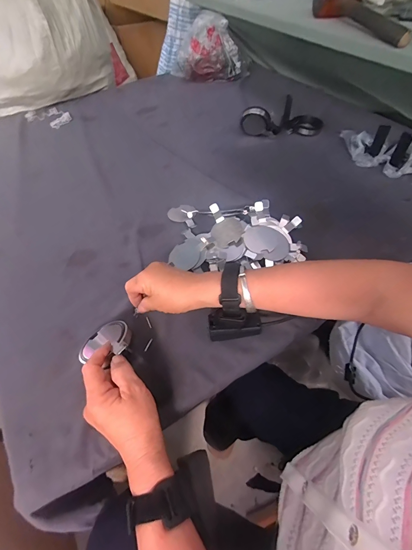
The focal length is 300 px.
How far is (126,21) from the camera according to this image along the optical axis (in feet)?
5.85

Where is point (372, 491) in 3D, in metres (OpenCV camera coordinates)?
(0.123, 0.160, 0.218)

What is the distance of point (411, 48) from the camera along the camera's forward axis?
0.55m

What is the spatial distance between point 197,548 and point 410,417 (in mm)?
219

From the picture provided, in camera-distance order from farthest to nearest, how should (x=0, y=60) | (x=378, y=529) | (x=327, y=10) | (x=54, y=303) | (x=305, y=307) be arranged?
(x=0, y=60), (x=327, y=10), (x=54, y=303), (x=305, y=307), (x=378, y=529)

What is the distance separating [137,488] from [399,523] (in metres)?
0.21

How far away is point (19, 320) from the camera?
1.445 feet

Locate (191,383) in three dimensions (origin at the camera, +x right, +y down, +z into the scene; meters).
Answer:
(-0.019, 0.141, 0.384)

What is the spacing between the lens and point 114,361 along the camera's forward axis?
13.45 inches

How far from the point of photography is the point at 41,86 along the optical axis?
819 mm

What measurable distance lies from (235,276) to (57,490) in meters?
0.32

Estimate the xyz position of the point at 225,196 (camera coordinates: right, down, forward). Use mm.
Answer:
(39, -157, 592)

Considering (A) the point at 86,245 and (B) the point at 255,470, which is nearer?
(A) the point at 86,245

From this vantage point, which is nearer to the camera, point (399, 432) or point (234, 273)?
point (399, 432)

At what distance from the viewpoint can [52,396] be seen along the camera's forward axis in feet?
1.23

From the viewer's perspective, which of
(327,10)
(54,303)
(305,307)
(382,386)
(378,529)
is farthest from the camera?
(327,10)

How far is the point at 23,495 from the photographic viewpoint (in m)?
0.33

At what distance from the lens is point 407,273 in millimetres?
301

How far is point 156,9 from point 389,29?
69.85 inches

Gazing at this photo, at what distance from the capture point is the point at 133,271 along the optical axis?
0.50 meters

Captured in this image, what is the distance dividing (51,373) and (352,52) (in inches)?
33.78

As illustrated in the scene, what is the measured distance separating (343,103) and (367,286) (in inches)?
30.29
